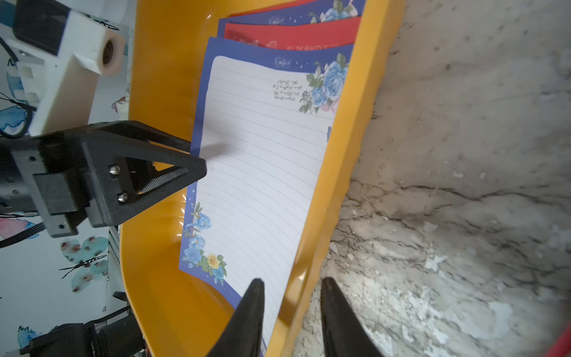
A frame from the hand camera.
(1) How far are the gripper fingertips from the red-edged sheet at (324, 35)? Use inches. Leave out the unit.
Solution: 6.1
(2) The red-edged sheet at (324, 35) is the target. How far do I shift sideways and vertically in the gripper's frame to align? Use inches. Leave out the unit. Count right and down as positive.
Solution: [1.0, -4.3]
